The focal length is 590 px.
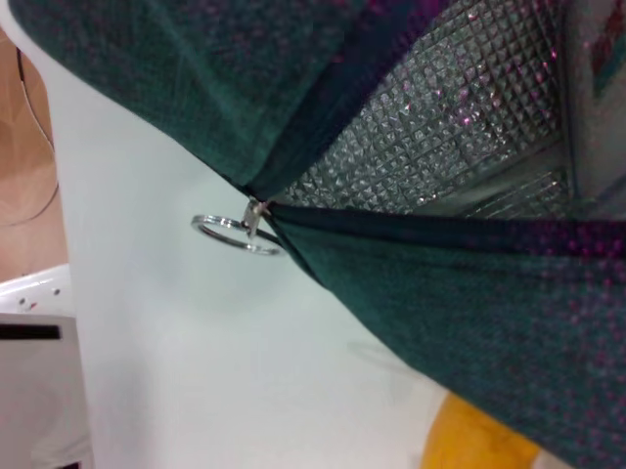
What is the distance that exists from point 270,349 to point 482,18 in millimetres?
164

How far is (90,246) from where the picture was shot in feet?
0.946

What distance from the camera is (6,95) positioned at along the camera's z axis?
1.231m

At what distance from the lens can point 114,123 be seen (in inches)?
11.57

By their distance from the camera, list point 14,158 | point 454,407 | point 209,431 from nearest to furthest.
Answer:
point 454,407 < point 209,431 < point 14,158

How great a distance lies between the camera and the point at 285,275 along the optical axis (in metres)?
0.263

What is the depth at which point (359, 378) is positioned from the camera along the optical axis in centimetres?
25.1

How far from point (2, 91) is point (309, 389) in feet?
4.041

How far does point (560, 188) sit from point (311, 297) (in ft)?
0.368

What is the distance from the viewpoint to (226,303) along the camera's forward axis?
0.880ft

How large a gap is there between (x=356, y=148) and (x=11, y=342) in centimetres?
53.1

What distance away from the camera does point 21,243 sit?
1.180 m

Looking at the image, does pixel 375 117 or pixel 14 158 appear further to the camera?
pixel 14 158

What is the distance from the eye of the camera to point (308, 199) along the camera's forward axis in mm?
241

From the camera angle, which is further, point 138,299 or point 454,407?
point 138,299

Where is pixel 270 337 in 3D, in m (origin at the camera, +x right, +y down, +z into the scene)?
(-0.022, 0.045, 0.262)

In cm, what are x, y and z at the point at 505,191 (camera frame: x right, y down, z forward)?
(7.5, -1.8, 24.2)

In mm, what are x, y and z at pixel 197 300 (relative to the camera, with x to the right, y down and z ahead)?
(-56, 29, 272)

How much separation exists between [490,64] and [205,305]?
6.28 inches

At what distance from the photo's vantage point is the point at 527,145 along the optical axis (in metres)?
0.241

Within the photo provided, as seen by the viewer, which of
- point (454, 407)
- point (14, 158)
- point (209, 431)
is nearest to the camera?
point (454, 407)

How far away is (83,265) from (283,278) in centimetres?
10.1
